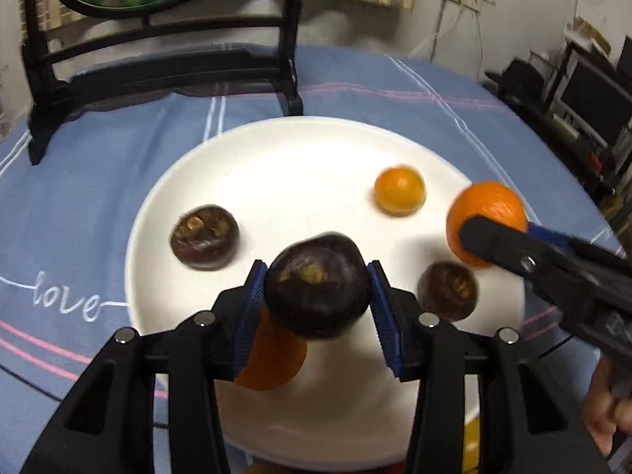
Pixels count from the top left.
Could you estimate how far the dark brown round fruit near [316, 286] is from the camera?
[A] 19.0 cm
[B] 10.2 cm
[B] 10.2 cm
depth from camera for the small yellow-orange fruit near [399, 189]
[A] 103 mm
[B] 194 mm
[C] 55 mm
[B] 194 mm
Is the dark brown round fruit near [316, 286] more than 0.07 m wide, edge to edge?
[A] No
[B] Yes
[A] No
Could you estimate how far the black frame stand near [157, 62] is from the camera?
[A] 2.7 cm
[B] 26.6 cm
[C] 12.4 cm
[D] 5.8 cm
[B] 26.6 cm
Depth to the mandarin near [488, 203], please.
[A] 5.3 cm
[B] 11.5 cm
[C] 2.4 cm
[B] 11.5 cm
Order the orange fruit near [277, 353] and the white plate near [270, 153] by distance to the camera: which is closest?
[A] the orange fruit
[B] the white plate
[A] the orange fruit
